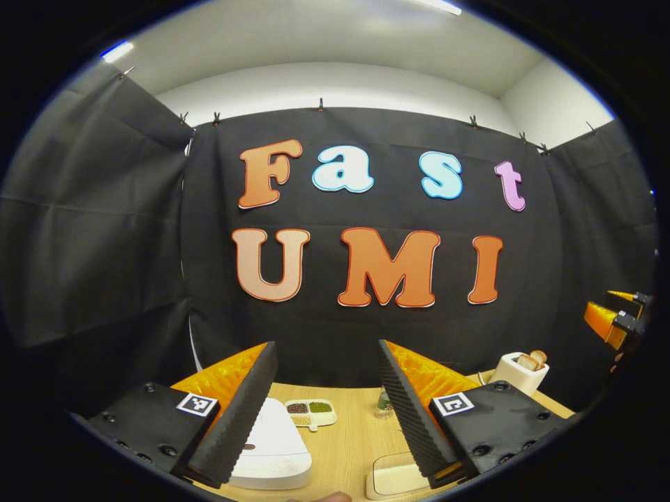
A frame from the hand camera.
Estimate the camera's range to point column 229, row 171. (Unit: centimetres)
85.7 centimetres
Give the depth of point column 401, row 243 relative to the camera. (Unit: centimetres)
75.6 centimetres
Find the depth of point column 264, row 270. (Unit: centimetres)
82.7 centimetres
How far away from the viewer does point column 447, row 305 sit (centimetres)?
69.0 centimetres
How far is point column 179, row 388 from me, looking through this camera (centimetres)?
6.0 centimetres
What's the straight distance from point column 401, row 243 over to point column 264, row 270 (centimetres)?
52.2 centimetres
